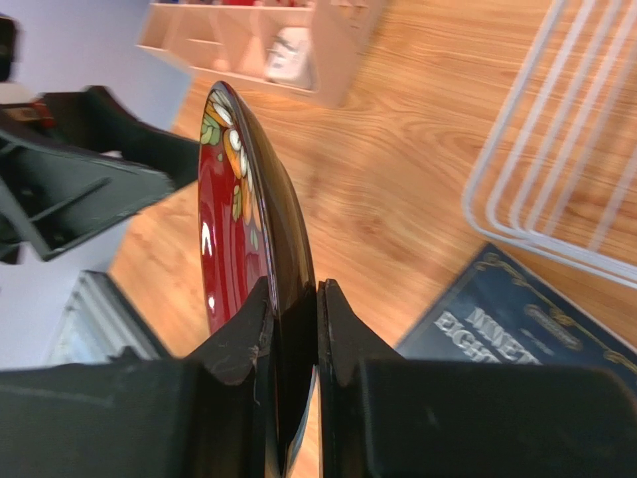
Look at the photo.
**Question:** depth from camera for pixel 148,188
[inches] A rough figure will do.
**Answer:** 9 inches or so.

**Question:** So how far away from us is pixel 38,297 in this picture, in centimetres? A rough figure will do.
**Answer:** Depth: 72 centimetres.

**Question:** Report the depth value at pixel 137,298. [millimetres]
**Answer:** Pixel 137,298 sits about 635 millimetres away.

